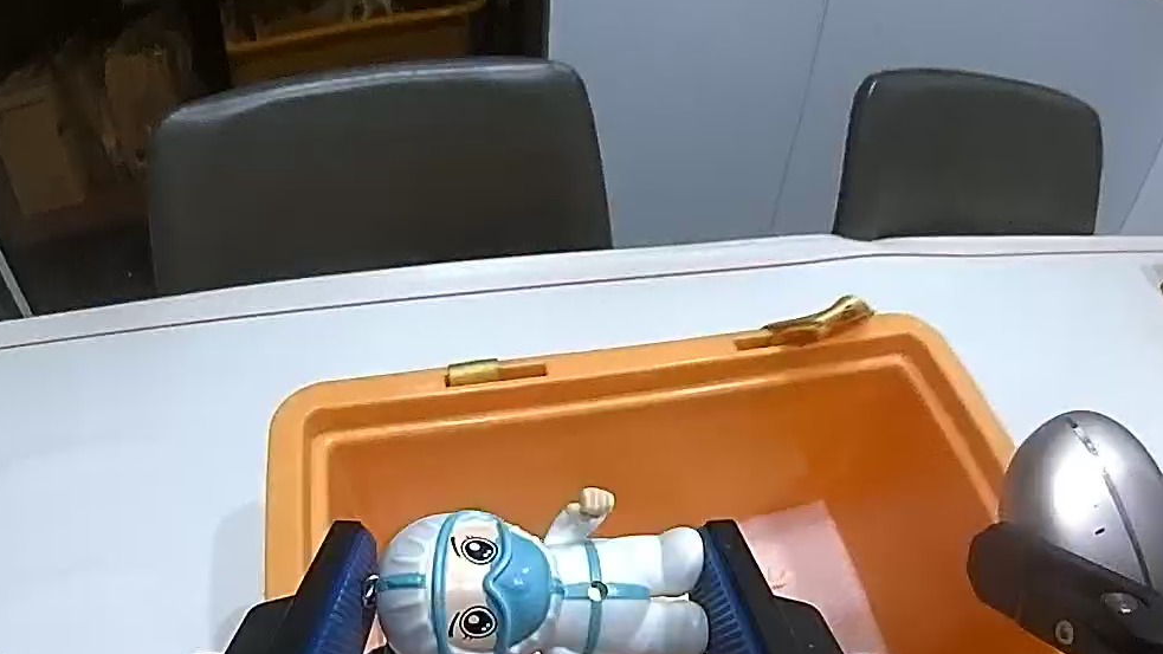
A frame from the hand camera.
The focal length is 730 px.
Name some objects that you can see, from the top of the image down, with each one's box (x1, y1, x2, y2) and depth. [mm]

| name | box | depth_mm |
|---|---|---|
| dark gray chair | [149, 58, 612, 293] | 563 |
| dark gray chair | [833, 69, 1103, 240] | 581 |

